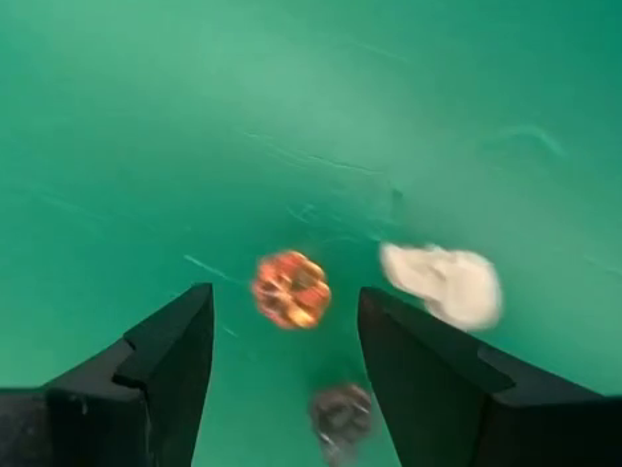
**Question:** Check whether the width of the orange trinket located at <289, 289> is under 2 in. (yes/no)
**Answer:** Yes

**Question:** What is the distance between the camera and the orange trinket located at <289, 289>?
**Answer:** About 140 mm

